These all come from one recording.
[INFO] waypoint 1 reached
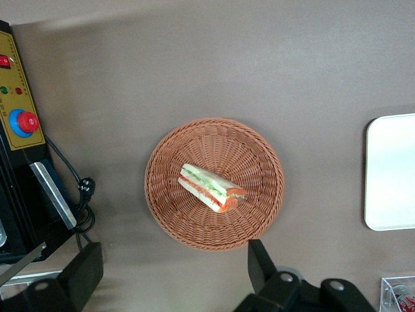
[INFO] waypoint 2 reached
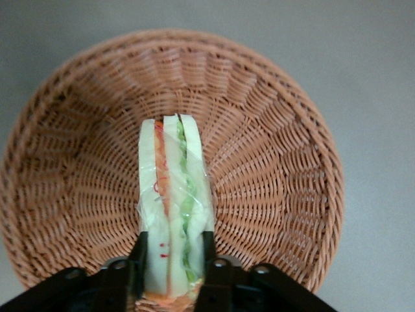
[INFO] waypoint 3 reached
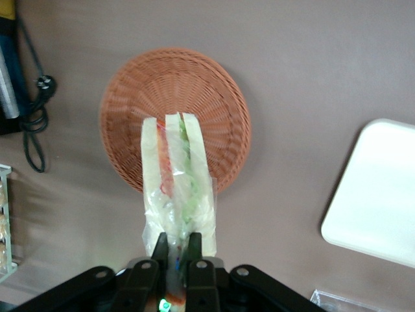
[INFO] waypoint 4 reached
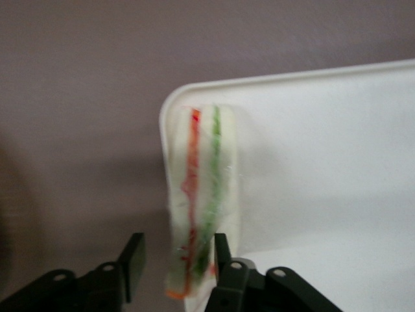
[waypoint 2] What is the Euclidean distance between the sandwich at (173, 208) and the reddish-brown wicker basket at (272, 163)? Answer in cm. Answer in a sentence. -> The distance of the sandwich at (173, 208) from the reddish-brown wicker basket at (272, 163) is about 13.1 centimetres.
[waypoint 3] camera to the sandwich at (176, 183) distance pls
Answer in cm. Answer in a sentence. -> Relative to the camera, the sandwich at (176, 183) sits at a depth of 16.1 centimetres.
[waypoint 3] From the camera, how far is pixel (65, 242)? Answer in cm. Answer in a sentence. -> The estimated depth of pixel (65, 242) from the camera is 66.9 centimetres.
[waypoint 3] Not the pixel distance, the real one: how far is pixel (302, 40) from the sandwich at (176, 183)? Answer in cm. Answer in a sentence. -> Between pixel (302, 40) and the sandwich at (176, 183), the distance is 40.9 centimetres.
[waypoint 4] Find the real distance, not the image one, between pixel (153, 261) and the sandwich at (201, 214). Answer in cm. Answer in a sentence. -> Taking depth into account, pixel (153, 261) and the sandwich at (201, 214) are 14.3 centimetres apart.
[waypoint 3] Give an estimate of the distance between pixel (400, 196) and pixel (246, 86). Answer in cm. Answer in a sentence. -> The segment joining pixel (400, 196) and pixel (246, 86) has a length of 37.1 centimetres.
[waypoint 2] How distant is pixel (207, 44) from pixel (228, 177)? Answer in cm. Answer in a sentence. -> Measured in 3D, the distance from pixel (228, 177) to pixel (207, 44) is 12.3 centimetres.
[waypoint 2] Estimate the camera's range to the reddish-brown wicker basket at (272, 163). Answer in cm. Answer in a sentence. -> The reddish-brown wicker basket at (272, 163) has a depth from the camera of 25.0 centimetres.
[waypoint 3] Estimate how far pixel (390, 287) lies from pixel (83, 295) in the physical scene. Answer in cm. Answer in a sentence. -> The direct distance between pixel (83, 295) and pixel (390, 287) works out to 67.9 centimetres.
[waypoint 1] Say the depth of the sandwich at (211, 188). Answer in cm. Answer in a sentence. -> The depth of the sandwich at (211, 188) is 48.1 centimetres.
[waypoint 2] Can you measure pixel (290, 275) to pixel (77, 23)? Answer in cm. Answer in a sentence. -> The estimated distance from pixel (77, 23) to pixel (290, 275) is 31.9 centimetres.
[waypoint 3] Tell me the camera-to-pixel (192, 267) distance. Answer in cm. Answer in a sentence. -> The z-distance from the camera to pixel (192, 267) is 11.3 centimetres.
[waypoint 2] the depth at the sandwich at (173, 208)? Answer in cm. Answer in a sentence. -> The sandwich at (173, 208) appears at a camera distance of 15.3 centimetres.
